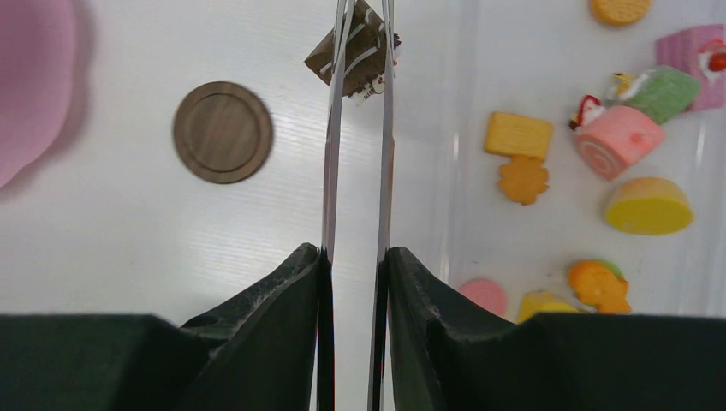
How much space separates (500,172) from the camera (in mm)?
317

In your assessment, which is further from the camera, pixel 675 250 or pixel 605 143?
pixel 675 250

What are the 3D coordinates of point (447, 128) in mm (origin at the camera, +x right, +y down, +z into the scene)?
(78, -67, 330)

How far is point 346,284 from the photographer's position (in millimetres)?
345

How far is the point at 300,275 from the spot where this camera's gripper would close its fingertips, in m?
0.050

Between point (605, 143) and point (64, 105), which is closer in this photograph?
point (605, 143)

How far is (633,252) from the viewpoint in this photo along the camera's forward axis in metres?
0.337

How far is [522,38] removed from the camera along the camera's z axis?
32.1 centimetres

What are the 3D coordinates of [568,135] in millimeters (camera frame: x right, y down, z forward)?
(186, -61, 328)

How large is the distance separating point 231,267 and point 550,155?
1.016 ft

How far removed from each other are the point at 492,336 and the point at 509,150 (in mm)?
310

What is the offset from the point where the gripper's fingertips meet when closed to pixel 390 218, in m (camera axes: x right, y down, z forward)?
(0.031, -0.005, 0.189)

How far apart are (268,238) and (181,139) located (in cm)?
11.8

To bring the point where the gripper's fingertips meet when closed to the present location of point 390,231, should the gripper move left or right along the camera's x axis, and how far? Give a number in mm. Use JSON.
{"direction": "right", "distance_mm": 31}

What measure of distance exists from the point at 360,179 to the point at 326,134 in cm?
5.0

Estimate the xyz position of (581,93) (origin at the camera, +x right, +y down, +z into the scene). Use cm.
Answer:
(19.7, -9.8, 32.5)

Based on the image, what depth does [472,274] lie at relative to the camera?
1.122 ft

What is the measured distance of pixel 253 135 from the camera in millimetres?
327

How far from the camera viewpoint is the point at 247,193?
33.7 cm

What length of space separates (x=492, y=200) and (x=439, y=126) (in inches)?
3.27

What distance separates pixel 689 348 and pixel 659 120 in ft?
1.068

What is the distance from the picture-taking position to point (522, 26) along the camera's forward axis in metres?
0.320

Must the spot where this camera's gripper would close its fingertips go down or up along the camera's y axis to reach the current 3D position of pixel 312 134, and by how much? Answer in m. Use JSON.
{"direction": "up", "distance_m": 0.080}

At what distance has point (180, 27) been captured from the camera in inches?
12.73

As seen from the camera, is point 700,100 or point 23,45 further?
point 23,45
